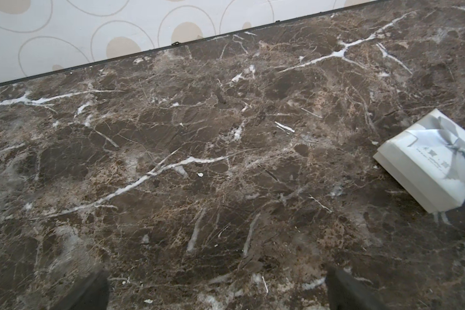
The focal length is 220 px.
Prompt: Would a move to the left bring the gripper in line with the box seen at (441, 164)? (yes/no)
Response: no

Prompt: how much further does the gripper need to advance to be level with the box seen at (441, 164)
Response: approx. 4.4in

